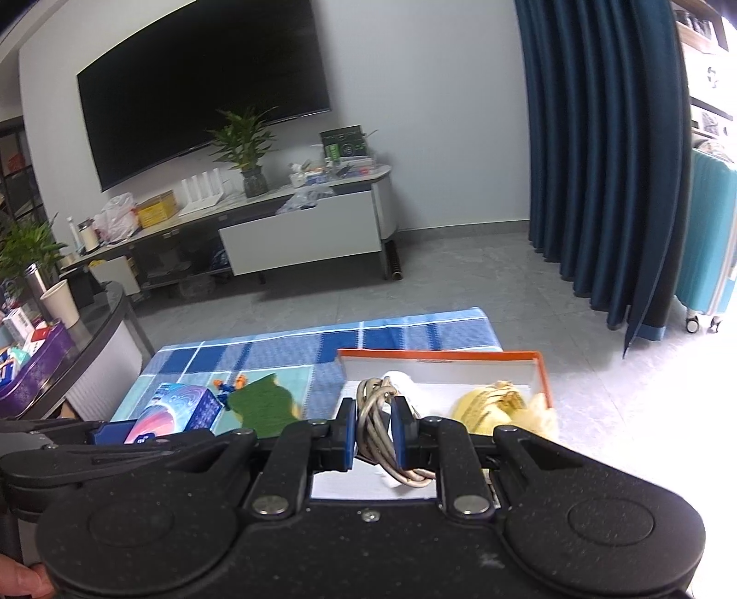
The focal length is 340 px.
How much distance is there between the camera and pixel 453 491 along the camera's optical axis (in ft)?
0.20

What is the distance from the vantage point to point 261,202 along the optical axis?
4.214 ft

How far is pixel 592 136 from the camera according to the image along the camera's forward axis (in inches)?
32.48

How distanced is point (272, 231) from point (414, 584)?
1.31 meters

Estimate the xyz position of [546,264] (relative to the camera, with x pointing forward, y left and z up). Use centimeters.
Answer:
(141.4, -79.7, 26.6)

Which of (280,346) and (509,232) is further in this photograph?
(509,232)

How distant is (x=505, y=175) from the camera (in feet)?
5.01

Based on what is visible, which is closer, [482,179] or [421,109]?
[421,109]

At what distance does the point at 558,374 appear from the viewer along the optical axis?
2.899ft

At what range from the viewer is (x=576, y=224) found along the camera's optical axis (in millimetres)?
1113

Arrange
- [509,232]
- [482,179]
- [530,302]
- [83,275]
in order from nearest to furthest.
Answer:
[83,275] → [530,302] → [482,179] → [509,232]

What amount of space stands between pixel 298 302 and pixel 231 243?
1.258 ft

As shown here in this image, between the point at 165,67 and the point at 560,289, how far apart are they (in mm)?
2098

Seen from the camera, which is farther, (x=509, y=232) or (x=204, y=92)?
(x=509, y=232)

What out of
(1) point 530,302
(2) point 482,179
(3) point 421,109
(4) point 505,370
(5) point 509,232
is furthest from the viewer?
(5) point 509,232

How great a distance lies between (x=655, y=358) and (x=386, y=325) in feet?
3.11

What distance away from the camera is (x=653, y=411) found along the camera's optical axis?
68.1cm

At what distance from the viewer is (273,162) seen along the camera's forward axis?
145.9 centimetres

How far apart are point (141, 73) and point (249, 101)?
689 millimetres

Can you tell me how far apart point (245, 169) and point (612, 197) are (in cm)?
142.3

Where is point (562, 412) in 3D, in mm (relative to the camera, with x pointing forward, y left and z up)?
(773, -494, -232)

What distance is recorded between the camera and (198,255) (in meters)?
1.50

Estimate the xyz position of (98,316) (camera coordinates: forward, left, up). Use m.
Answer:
(0.639, 0.659, 0.016)
